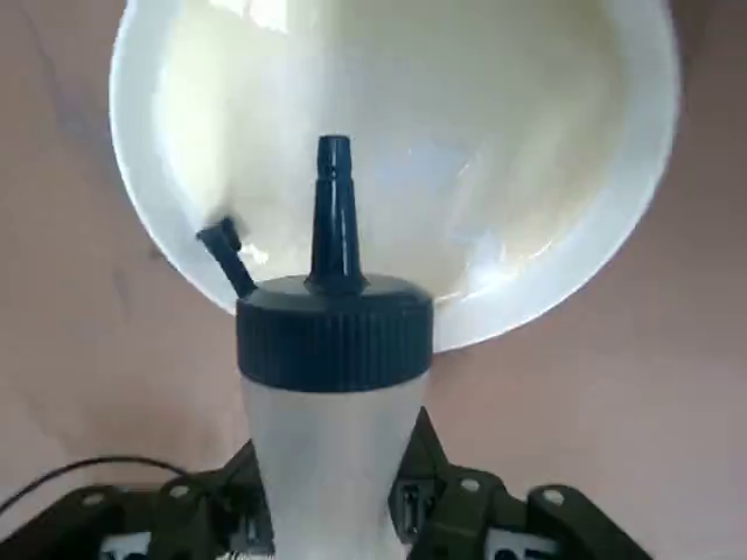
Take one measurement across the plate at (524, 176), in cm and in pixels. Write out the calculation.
Physical size ≈ 18.2 cm
Opposite edges: (121, 176), (661, 176)
Size in the image = 661 - 121 = 540 px
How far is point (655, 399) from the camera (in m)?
0.29
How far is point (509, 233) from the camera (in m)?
0.19
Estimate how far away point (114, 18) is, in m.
0.14
